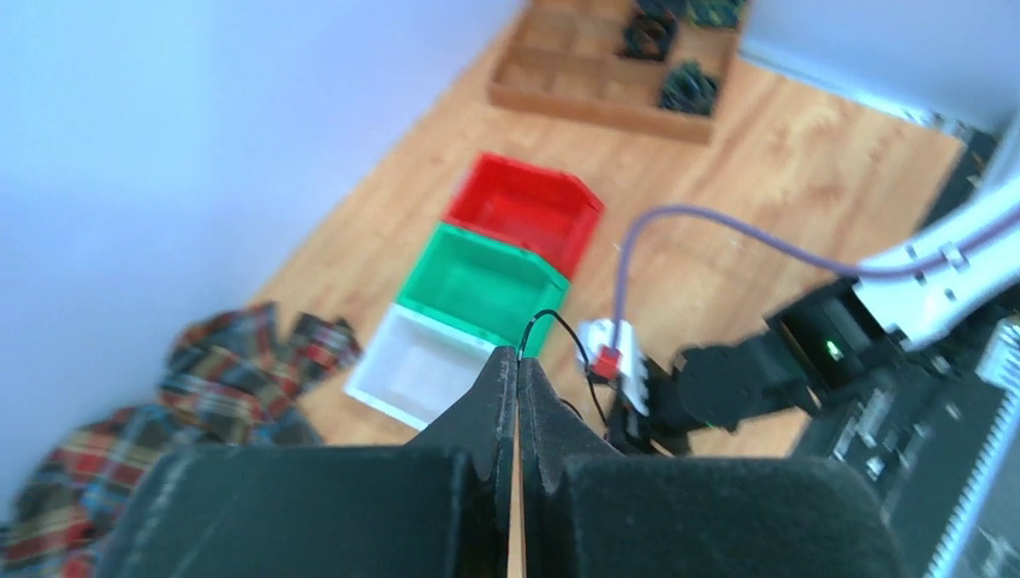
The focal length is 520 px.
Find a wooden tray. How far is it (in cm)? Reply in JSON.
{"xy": [561, 75], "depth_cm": 83.3}
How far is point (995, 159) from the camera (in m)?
0.670
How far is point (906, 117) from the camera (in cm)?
75.3
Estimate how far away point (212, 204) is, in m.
0.642
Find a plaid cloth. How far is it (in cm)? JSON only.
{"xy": [235, 379], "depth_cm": 68.8}
